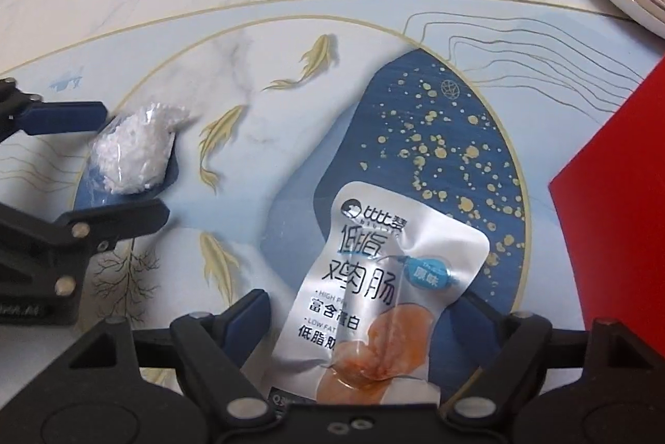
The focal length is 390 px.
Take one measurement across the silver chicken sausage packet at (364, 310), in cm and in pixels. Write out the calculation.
Real size ≈ 5.9 cm
Edges: (300, 288), (432, 333)
Size in pixels = √((432 - 300)² + (333 - 288)²) = 139 px
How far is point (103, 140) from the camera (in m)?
0.172
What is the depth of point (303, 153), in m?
0.194
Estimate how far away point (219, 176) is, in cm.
18.9
